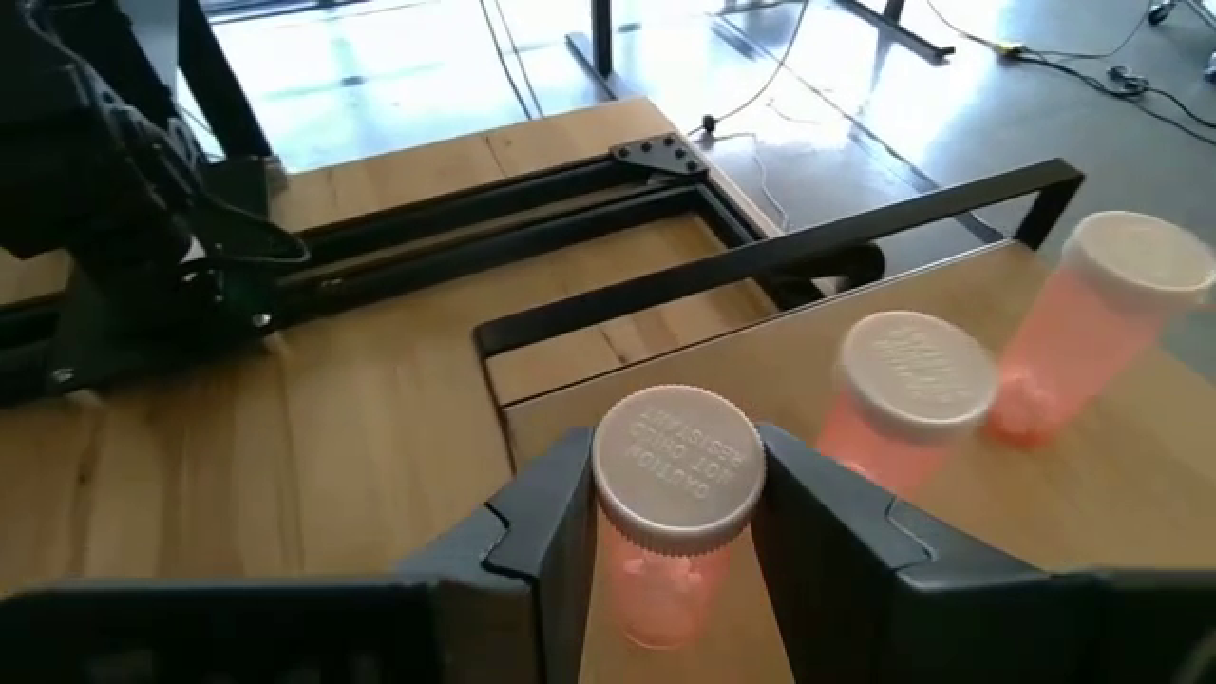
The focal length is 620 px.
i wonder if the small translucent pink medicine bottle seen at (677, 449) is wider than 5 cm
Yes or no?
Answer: No.
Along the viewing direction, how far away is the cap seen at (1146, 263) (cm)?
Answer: It's roughly 12.8 cm from the lens.
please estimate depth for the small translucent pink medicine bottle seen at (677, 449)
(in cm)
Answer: 9.4 cm, roughly.
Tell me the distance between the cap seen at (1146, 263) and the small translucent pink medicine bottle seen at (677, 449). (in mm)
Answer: 113 mm or so.
